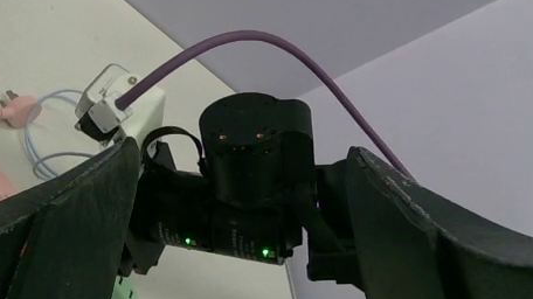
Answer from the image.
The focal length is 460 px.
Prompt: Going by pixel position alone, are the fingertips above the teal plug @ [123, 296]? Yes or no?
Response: Yes

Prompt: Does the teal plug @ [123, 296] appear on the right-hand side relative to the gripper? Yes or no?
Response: No

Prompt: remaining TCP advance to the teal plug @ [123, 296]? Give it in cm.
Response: About 4.9 centimeters

